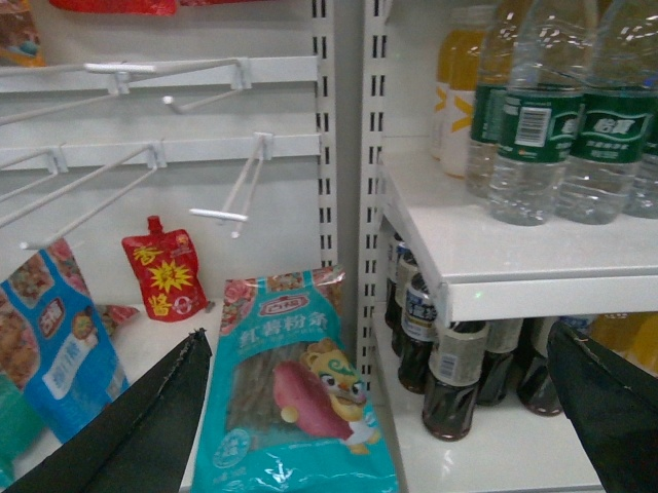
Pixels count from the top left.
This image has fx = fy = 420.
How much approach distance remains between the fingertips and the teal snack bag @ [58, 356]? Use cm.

approximately 22.3 centimetres

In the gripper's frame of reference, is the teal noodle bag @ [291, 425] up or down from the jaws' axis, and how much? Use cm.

30.3 centimetres down

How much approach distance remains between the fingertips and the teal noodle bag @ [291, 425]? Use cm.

approximately 21.1 centimetres

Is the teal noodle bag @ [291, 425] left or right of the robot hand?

left

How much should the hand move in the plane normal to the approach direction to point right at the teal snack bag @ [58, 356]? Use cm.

27.7 centimetres left, then 21.5 centimetres down

